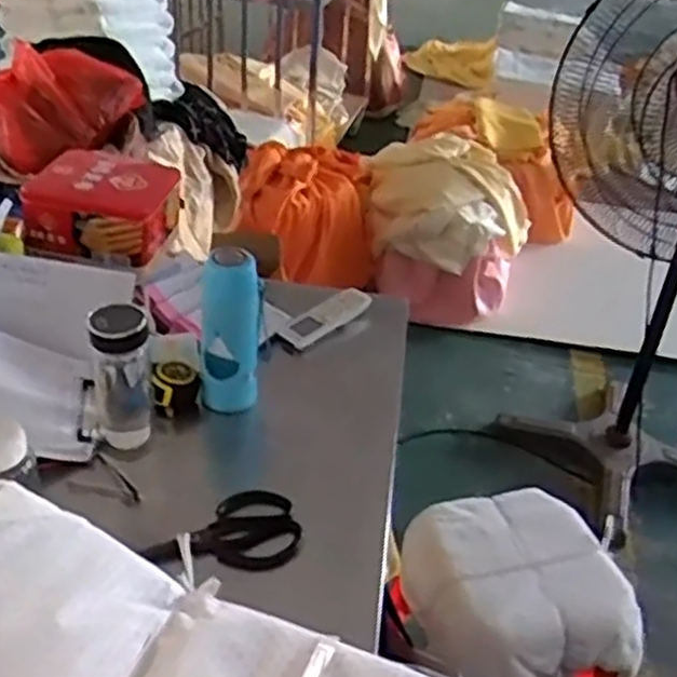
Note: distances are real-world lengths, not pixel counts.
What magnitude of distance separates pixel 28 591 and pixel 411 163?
2212 millimetres

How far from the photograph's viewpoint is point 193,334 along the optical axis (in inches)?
42.59

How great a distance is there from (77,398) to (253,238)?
1064mm

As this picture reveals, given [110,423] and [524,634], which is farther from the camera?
[524,634]

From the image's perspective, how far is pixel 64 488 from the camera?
2.997 feet

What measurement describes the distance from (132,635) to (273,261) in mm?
1501

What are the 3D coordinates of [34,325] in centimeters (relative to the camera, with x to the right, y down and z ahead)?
(-39.5, -1.7, 104.8)

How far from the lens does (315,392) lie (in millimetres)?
1105

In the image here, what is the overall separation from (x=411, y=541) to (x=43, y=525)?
2.882ft

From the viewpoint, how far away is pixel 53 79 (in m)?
1.447

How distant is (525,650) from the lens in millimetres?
1180

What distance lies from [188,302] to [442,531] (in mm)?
564

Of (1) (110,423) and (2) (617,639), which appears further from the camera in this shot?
(2) (617,639)

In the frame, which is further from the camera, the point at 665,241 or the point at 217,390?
the point at 665,241

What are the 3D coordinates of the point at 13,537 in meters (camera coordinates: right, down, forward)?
(-0.245, 0.150, 0.613)

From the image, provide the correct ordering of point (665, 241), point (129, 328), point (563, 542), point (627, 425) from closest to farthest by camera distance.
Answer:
point (129, 328) → point (563, 542) → point (665, 241) → point (627, 425)

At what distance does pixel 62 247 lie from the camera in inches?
44.24

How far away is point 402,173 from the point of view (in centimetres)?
264.9

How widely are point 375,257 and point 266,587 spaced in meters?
1.636

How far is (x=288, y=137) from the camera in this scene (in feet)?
9.002

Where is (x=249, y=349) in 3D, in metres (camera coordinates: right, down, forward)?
(-0.111, 0.013, 1.019)

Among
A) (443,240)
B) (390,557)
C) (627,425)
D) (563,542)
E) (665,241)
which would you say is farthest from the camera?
(443,240)

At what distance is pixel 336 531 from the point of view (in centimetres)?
107.5
